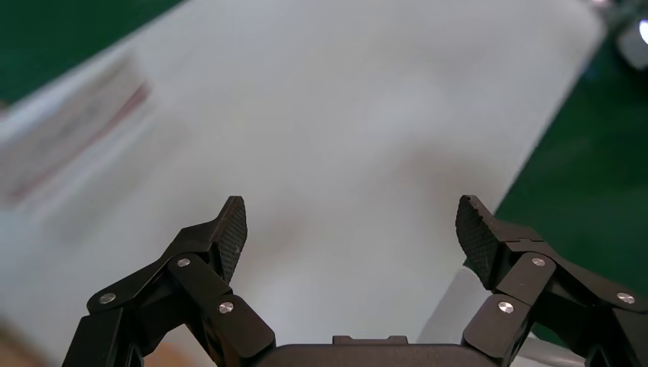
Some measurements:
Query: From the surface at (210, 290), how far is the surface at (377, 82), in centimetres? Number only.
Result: 48
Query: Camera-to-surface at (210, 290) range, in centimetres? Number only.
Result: 9
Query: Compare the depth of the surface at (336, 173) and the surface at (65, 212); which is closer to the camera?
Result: surface at (65, 212)
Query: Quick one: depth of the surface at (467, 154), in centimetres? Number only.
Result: 55
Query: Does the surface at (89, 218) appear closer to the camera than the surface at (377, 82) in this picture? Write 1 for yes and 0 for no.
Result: 1
